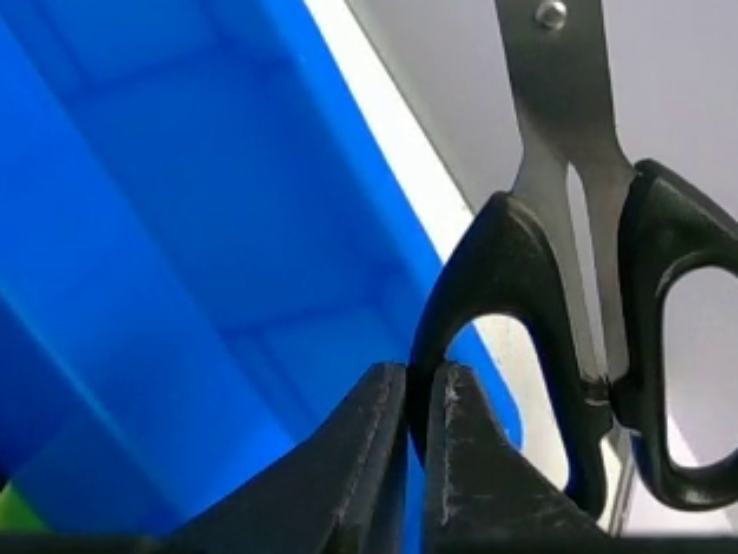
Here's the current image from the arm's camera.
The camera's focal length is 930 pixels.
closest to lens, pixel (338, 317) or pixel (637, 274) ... pixel (637, 274)
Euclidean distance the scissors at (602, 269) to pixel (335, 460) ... 5.8 centimetres
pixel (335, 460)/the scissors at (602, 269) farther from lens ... the scissors at (602, 269)
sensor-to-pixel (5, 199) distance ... 24.0 centimetres
